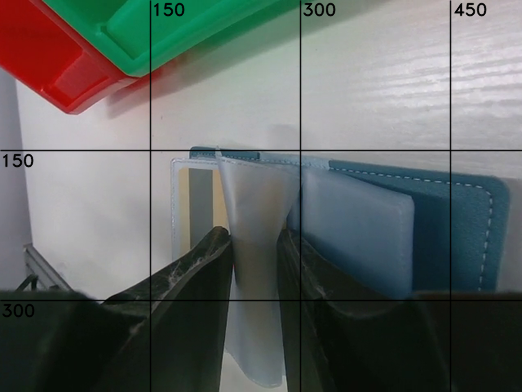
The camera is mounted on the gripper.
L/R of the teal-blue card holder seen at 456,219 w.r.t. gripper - Right
